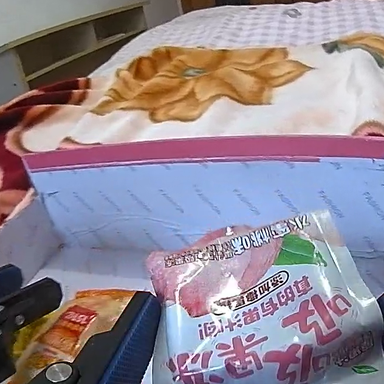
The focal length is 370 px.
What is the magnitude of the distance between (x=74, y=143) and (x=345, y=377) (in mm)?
427

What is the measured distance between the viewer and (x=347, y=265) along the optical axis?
0.10 m

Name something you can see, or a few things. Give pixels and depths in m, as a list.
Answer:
- pink-and-white jelly pouch (263, 326): 0.098 m

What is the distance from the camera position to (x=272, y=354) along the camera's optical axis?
9.2 centimetres

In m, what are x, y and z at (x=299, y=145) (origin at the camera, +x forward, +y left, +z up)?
(0.200, -0.059, 0.026)

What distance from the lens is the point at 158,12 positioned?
295.1 cm

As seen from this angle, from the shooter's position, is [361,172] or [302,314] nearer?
[302,314]

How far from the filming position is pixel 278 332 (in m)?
0.10

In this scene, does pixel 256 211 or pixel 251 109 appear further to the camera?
pixel 251 109

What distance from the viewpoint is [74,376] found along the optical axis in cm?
7.6

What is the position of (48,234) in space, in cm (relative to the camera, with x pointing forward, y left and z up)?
(31.2, 12.8, -3.6)

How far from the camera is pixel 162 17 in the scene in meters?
3.01

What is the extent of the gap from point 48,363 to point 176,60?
643mm

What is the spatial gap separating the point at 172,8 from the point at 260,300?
350.4cm

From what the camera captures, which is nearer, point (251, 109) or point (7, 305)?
point (7, 305)

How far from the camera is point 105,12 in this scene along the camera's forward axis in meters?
1.77

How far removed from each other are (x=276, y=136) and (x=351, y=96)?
10.59 inches

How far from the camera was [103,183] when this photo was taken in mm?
270
